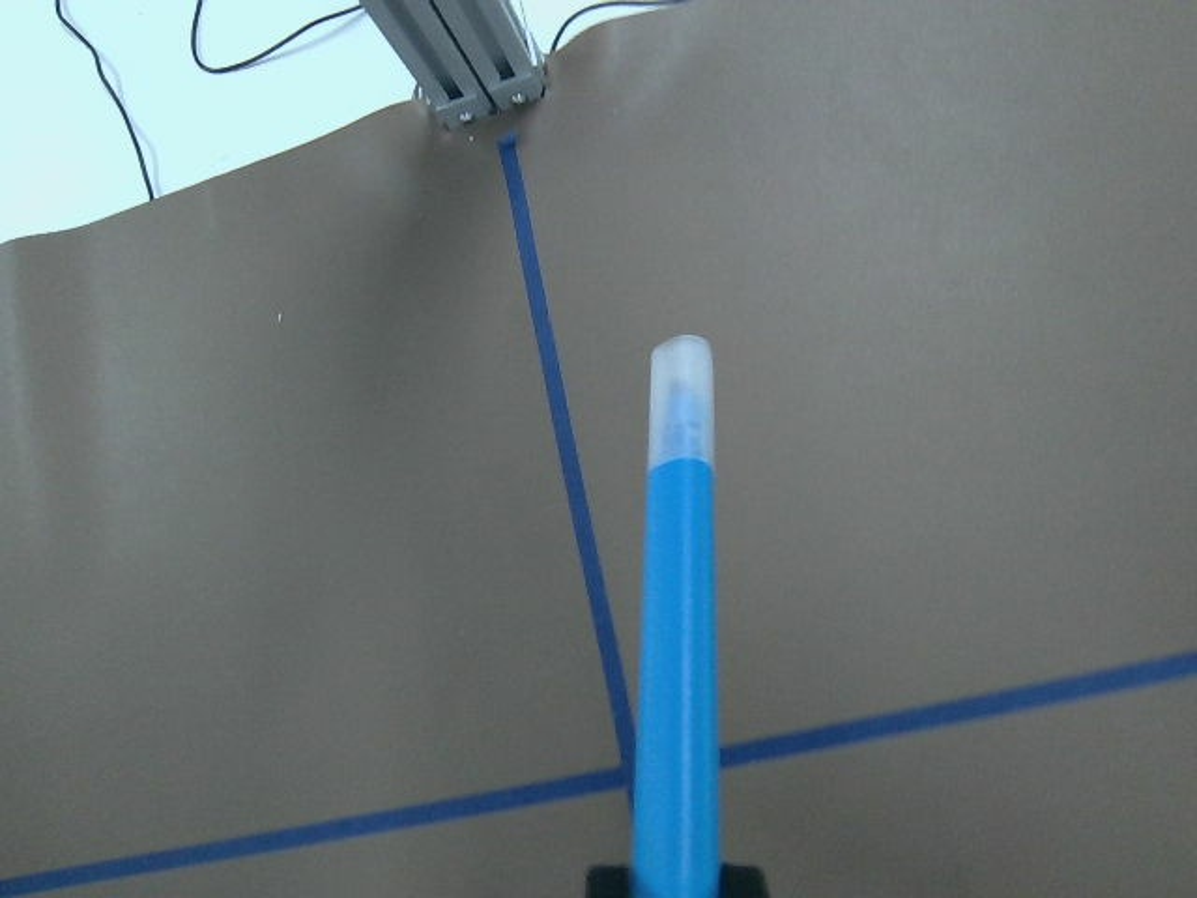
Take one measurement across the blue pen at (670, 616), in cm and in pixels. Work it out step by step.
True span ≈ 1.4 cm
Edge pixels: (644, 616), (715, 616)
Span in pixels = 715 − 644 = 71 px
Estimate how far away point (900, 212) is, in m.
0.451
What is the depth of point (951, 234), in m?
0.443
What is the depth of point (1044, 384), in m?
0.418
